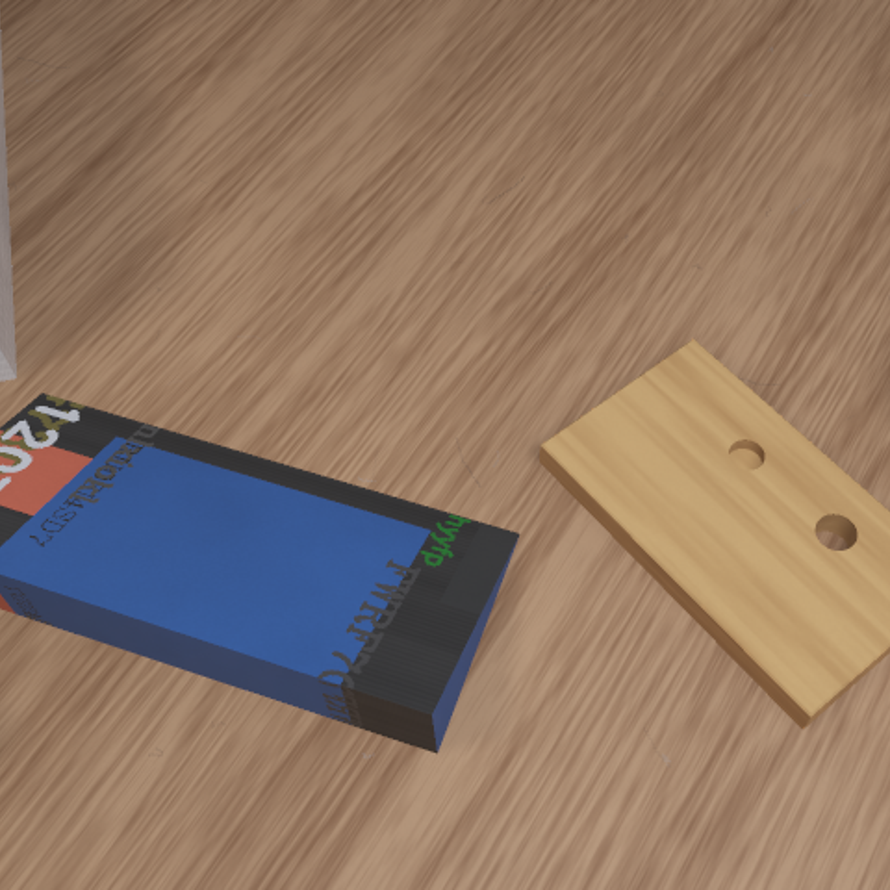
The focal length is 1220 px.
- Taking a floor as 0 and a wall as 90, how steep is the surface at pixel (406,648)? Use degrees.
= 22
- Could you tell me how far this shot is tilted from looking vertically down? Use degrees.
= 33
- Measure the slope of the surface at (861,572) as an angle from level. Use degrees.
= 0
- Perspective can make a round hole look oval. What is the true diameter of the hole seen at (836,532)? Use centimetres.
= 0.9
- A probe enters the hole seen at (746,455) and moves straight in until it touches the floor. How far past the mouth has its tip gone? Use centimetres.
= 0.4
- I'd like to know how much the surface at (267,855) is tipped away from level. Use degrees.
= 0
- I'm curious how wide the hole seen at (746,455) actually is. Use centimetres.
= 0.8
